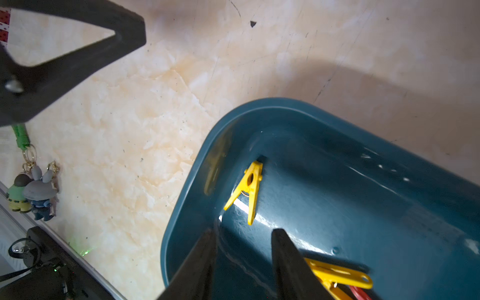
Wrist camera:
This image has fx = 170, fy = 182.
What's the horizontal offset of the yellow plastic clothespin seen at (330,274) from the tool tip in this view? Use m. No need to be exact. Digits only. Positive means left. Answer: -0.07
Along the approach vector, what's the offset from the TCP to the yellow plastic clothespin seen at (330,274)? Use m. No need to be exact. Digits only. Answer: 0.02
How much do I need to move up or down, in my own frame, to center the gripper on the yellow plastic clothespin seen at (330,274)? Use m. No need to be exact. Digits only. Positive means up. Answer: -0.06
